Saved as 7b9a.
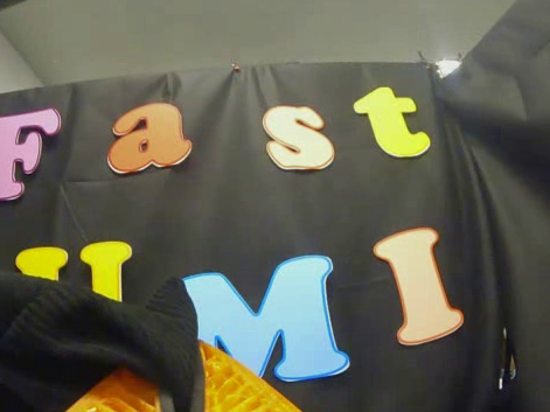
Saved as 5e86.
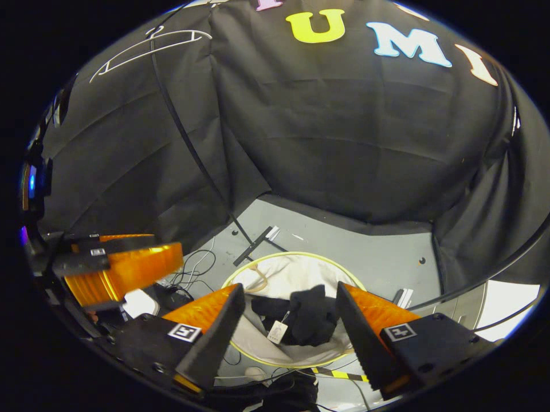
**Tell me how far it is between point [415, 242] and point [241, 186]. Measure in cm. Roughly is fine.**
117 cm

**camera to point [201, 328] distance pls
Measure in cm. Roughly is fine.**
8 cm

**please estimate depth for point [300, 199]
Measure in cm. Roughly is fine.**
117 cm

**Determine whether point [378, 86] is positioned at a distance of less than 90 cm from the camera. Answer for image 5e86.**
yes

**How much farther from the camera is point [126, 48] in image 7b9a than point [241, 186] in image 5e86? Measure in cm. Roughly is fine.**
119 cm

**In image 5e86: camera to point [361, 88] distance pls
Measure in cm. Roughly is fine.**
57 cm

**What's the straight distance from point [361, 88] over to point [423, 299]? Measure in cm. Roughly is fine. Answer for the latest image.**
114 cm

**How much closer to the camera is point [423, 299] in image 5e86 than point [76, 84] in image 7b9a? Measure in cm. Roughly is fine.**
49 cm

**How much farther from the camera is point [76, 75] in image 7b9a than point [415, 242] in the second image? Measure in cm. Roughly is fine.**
175 cm

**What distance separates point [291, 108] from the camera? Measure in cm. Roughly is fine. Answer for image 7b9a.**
103 cm

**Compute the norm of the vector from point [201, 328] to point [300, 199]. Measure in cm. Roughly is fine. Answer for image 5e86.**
111 cm

